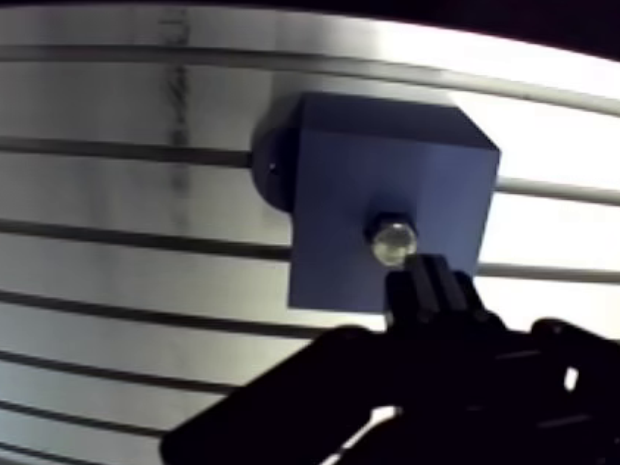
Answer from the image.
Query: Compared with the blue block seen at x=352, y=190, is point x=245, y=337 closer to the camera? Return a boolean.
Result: false
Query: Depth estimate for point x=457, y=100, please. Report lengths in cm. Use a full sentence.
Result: The depth of point x=457, y=100 is 26 centimeters.
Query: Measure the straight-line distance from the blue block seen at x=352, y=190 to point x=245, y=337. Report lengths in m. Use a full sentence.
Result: Taking depth into account, the blue block seen at x=352, y=190 and point x=245, y=337 are 0.15 meters apart.
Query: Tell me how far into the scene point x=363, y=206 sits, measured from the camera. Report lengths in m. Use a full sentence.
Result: From the lens, point x=363, y=206 is about 0.21 meters away.
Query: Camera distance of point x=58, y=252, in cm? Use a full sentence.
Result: From the lens, point x=58, y=252 is about 30 centimeters away.
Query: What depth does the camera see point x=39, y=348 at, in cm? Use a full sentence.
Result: Point x=39, y=348 has a depth from the camera of 33 centimeters.
